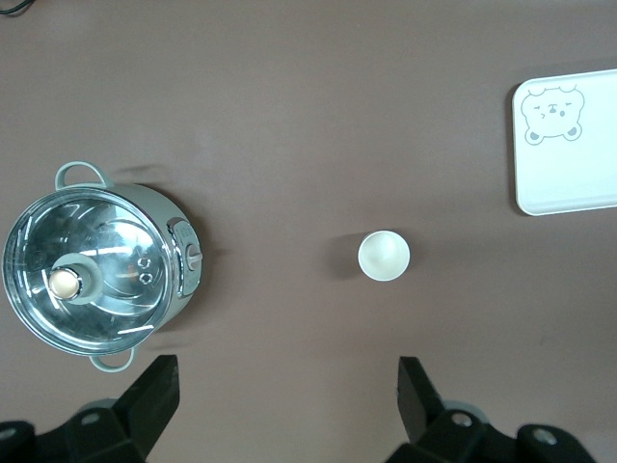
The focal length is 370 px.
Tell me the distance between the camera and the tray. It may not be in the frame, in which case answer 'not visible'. 622 mm
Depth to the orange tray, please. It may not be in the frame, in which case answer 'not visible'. not visible
